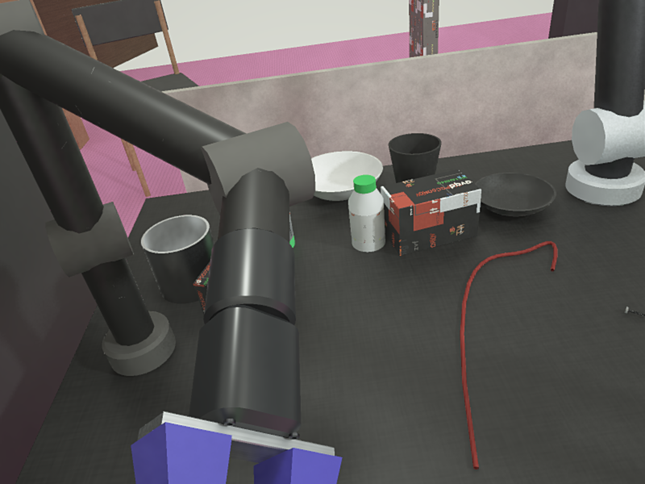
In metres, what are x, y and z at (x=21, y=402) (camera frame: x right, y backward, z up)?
(-0.406, -0.648, -0.216)

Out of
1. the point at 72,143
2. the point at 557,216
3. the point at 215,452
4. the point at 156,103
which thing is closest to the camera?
the point at 215,452

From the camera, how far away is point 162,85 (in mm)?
2461

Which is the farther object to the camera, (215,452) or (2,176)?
(2,176)

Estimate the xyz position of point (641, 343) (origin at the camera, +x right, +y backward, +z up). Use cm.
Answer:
(33.2, -49.9, -10.5)

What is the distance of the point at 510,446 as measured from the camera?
1.388ft

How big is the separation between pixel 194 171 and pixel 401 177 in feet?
1.64

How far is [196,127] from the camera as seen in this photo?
324 mm

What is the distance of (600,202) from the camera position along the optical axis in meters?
0.71

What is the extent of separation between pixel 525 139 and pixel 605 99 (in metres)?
0.58

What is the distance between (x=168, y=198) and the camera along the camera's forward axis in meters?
0.89

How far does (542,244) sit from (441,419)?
31.4cm

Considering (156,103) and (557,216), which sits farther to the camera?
(557,216)

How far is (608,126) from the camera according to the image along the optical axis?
654mm

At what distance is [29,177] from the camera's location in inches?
29.01

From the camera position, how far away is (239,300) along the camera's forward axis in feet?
0.79

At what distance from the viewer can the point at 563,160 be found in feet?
2.75

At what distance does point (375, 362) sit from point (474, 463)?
14.2 cm

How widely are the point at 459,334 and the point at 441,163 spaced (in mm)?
431

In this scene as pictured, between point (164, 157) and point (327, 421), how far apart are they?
0.949ft

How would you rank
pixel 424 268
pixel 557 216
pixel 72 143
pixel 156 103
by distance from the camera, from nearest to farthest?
pixel 156 103
pixel 72 143
pixel 424 268
pixel 557 216

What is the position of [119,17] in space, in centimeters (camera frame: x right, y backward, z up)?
(-100.5, -237.9, 111.3)

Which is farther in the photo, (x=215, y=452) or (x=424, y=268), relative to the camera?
(x=424, y=268)
